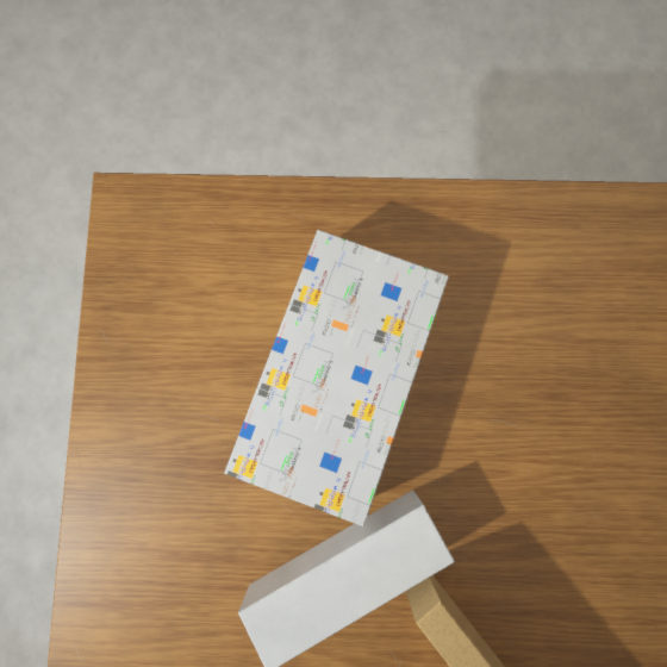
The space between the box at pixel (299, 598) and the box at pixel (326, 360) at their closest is 0.010 metres.
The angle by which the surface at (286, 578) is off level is 89 deg.
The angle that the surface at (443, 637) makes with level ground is 0 deg.
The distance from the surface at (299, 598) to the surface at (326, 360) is 0.149 metres.
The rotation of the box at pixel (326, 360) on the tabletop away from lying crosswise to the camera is 70 deg.
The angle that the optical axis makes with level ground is 84 deg.
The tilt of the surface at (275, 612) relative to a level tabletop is 0 deg.
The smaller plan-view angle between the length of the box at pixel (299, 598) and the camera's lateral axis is 29 deg.
